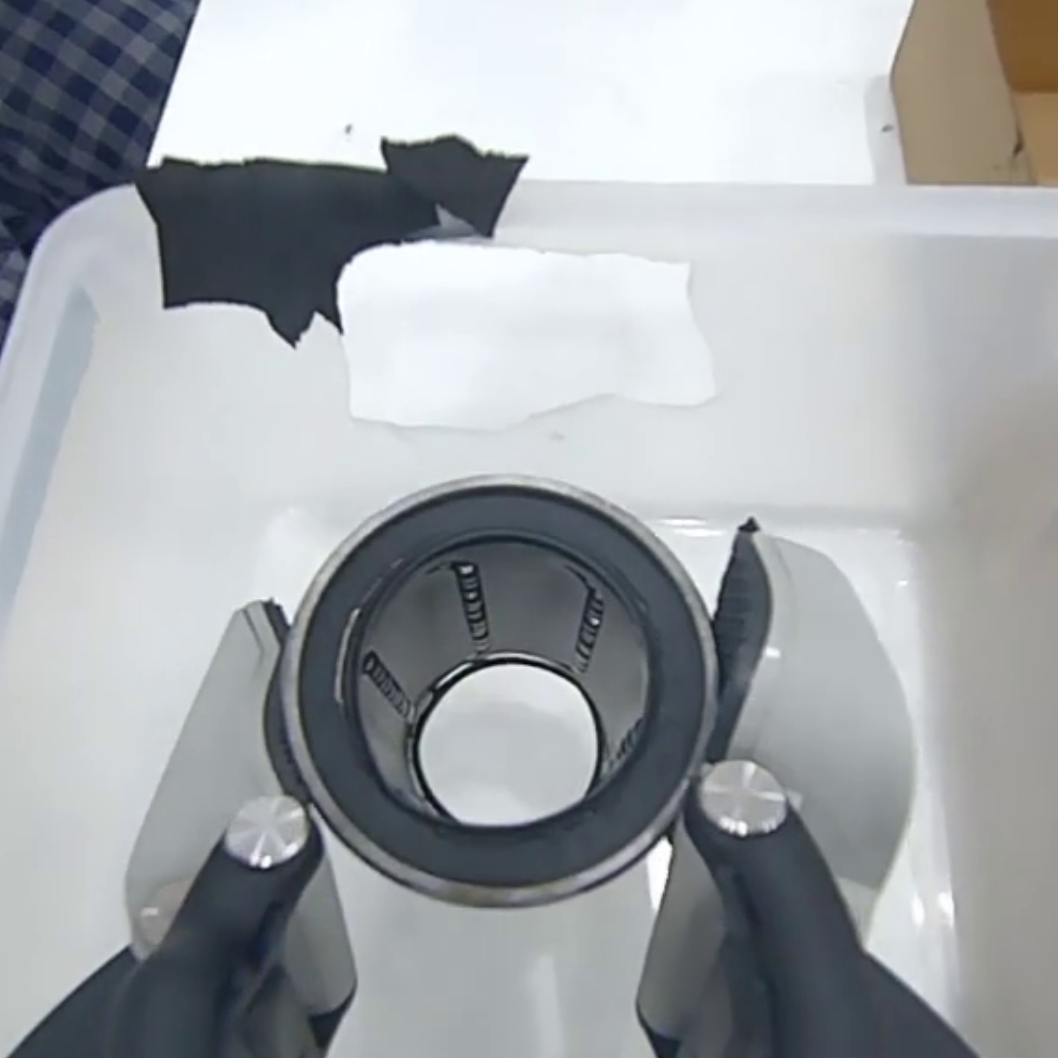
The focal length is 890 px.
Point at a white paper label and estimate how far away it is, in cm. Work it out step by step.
Pixel: (531, 340)
Edge pixels: (344, 346), (696, 318)
Apparent size = √((696 - 344)² + (346 - 318)²) = 353 px
Real size ≈ 7.0 cm
Depth = focal length × real size / apparent size = 890 × 7.0 / 353 = 17.6 cm
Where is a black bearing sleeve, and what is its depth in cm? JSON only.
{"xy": [502, 695], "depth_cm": 21.7}
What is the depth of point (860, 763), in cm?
9.7
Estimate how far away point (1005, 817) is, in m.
0.178
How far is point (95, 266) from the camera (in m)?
0.157
